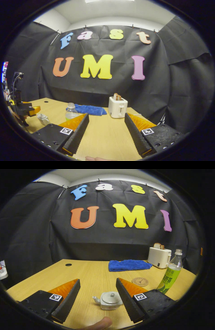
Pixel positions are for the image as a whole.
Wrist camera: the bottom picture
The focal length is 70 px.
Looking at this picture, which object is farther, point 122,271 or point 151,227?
point 151,227

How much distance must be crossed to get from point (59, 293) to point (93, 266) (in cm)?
43.9

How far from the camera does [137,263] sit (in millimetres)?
488

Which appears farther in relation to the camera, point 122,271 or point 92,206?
point 92,206

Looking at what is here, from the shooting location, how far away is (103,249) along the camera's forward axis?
0.628m

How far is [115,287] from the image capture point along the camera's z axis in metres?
0.267

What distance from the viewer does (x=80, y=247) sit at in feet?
2.061

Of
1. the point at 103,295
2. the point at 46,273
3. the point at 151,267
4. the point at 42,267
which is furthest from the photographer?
the point at 42,267

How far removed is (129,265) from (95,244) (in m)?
0.352

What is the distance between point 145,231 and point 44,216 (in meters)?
1.062

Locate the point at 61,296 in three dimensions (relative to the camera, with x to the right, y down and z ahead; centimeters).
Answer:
(-5.5, 6.7, 5.7)

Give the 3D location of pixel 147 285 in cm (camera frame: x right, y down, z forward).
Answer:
(19.9, 18.6, 26.0)

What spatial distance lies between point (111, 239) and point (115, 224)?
6.30 inches

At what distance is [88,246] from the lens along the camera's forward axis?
0.627 m

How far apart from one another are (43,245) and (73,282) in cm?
71.8

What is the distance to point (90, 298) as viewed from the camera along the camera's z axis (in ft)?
0.612

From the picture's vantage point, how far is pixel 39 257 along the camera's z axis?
46.1 centimetres

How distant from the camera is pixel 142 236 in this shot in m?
0.601

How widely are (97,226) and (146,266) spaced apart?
55.2cm

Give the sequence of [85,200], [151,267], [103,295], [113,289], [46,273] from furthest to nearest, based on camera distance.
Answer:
1. [85,200]
2. [151,267]
3. [46,273]
4. [113,289]
5. [103,295]

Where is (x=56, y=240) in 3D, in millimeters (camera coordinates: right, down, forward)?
(-542, -114, 619)

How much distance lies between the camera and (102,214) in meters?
0.619
